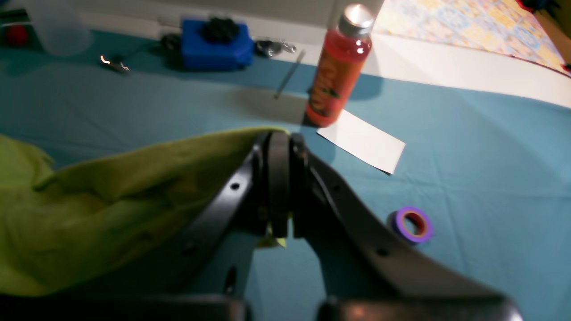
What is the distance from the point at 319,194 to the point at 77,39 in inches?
21.49

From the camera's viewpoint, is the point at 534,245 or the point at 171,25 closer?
the point at 534,245

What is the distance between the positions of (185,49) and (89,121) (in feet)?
0.601

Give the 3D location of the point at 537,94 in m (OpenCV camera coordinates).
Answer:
(0.607, -0.161, 0.579)

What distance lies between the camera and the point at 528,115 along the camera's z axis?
533 millimetres

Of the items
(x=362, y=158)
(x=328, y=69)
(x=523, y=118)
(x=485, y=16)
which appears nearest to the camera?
(x=328, y=69)

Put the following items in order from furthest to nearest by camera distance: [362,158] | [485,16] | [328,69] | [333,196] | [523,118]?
1. [485,16]
2. [523,118]
3. [362,158]
4. [328,69]
5. [333,196]

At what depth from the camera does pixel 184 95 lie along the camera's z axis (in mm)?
408

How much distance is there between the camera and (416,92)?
50.8 cm

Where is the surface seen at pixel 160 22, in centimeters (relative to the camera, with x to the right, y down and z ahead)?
(-24.9, -27.5, 48.3)

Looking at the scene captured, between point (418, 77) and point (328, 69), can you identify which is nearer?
point (328, 69)

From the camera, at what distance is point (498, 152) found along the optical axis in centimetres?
46.2

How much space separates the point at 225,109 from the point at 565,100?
0.811 m

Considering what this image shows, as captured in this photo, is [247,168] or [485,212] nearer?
[247,168]

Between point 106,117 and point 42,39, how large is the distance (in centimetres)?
18.7

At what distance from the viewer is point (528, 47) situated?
681mm

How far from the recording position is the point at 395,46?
1.874 ft

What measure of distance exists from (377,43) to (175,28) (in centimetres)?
43.8

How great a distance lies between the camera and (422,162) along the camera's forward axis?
0.420 metres

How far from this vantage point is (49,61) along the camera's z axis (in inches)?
15.64

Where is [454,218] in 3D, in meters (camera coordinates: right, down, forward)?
(0.261, 0.089, 0.377)

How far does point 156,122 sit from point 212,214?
0.361 meters

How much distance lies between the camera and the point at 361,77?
50.1 cm
